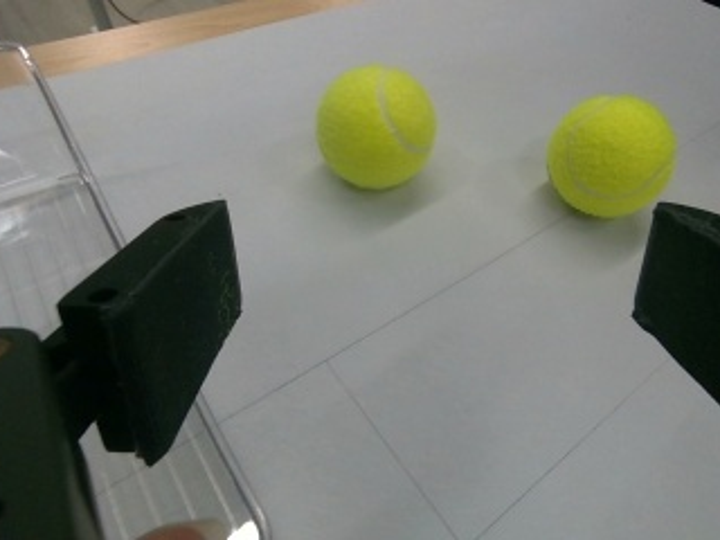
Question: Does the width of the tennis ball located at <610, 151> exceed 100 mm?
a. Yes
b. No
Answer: b. No

